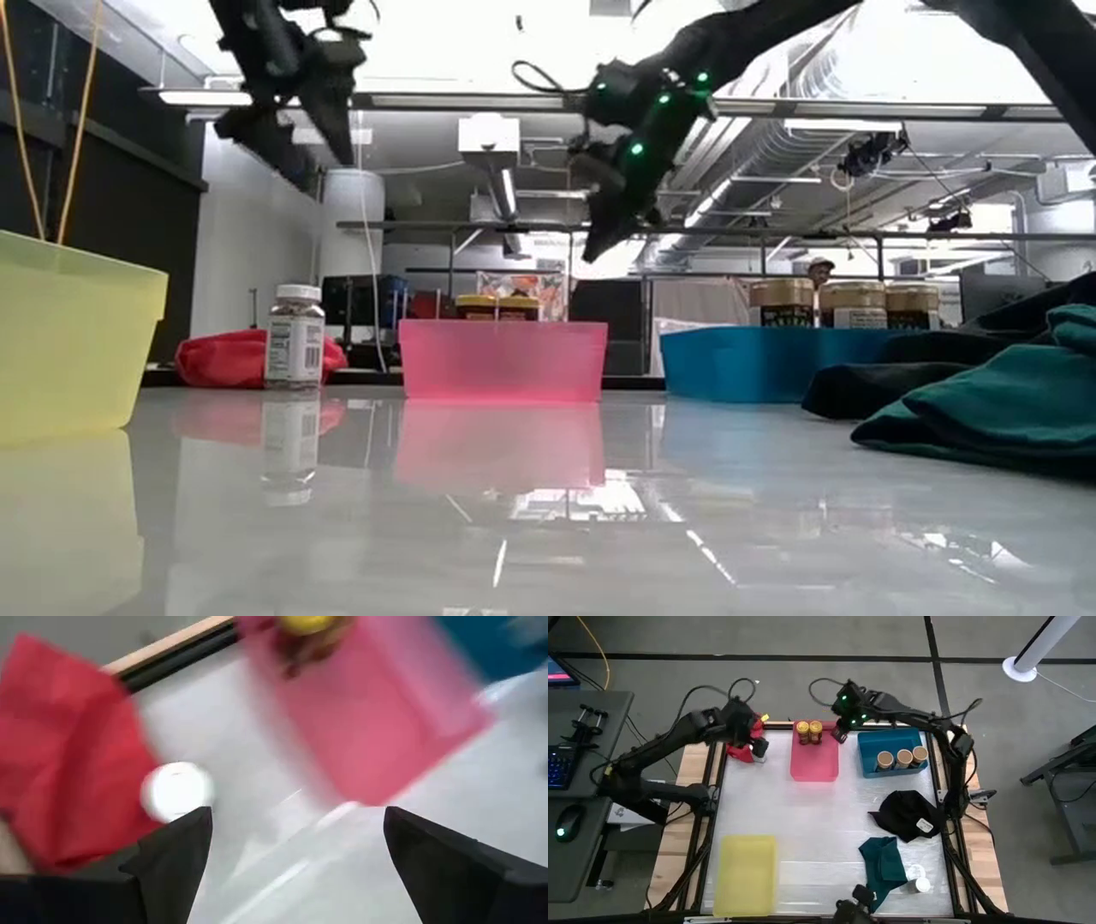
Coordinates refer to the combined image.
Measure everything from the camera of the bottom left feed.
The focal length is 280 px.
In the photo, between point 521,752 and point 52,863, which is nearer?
point 52,863

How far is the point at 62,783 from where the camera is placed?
0.244m

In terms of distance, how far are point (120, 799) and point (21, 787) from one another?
76 millimetres

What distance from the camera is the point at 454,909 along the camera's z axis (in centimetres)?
7.1

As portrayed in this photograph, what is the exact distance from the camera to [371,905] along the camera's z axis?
324mm

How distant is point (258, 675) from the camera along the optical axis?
342 millimetres

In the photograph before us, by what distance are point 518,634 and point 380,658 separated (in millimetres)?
184

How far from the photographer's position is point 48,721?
23.9 cm

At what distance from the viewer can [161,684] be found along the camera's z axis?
0.320 meters

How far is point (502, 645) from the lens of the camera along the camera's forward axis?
0.342 meters

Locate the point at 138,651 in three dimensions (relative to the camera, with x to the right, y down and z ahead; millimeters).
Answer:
(-156, -139, 313)

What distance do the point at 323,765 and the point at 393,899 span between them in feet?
0.591

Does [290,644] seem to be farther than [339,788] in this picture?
No

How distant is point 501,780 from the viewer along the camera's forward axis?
378 millimetres

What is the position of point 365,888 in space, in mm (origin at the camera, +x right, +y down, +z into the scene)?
(106, 138, 326)

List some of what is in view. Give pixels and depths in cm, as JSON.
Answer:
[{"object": "white-lidded jar", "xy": [176, 790], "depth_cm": 20.5}]

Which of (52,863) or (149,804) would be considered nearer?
(149,804)

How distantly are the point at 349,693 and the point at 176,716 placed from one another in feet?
0.710
